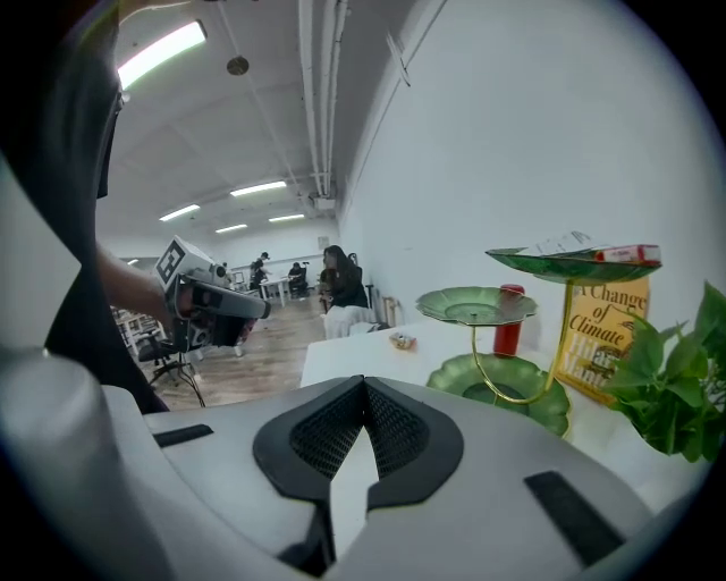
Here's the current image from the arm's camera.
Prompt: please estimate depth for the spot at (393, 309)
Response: 141.1 cm.

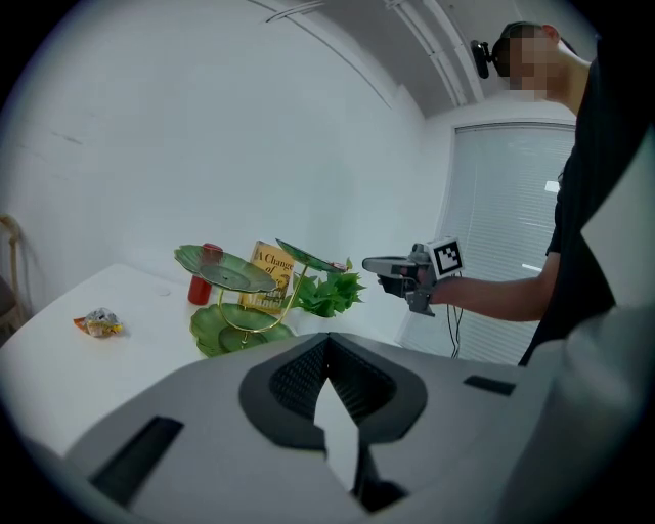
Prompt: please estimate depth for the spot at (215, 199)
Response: 42.9 cm.

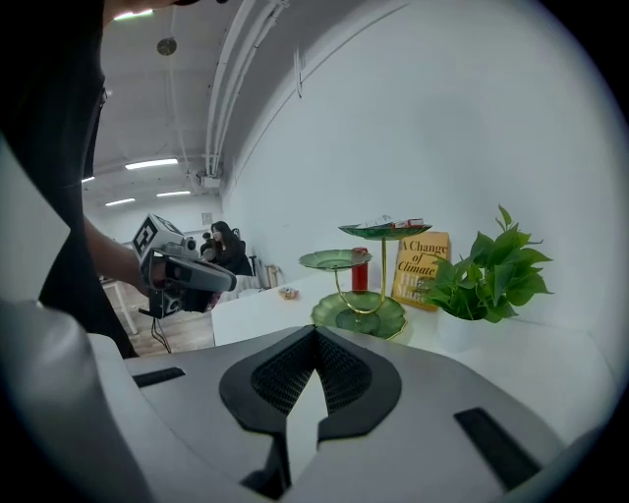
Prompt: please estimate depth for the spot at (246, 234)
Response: 238.6 cm.

